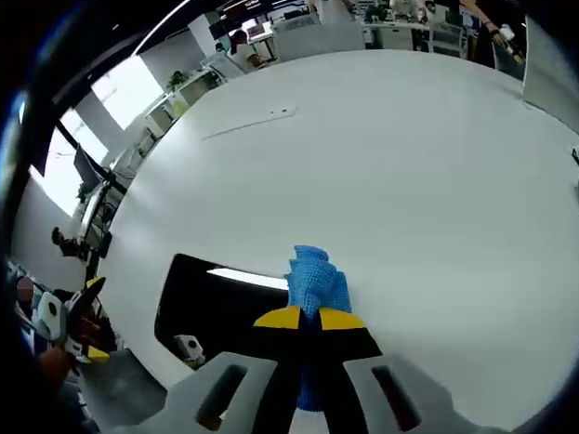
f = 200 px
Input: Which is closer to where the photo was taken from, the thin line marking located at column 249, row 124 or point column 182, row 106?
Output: The thin line marking located at column 249, row 124.
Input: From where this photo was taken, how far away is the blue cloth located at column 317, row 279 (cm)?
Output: 11 centimetres.
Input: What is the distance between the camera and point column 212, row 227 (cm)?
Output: 28 centimetres.
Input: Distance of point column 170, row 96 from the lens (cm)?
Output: 286 centimetres.
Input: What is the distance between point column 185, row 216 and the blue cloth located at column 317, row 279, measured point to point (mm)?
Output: 298 millimetres.
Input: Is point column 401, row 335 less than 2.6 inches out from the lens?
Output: No.
